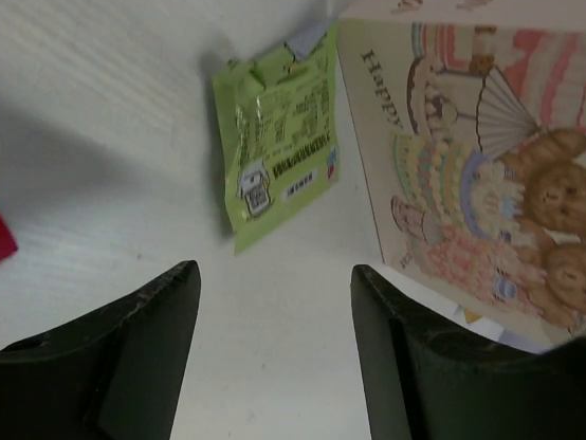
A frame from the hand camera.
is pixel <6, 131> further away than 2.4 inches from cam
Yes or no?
yes
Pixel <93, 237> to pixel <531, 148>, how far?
19.2 centimeters
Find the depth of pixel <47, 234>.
15.5 centimeters
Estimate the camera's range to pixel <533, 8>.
16.2 centimeters
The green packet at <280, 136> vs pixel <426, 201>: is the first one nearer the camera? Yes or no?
yes
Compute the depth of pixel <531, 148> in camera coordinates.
18.5 centimeters
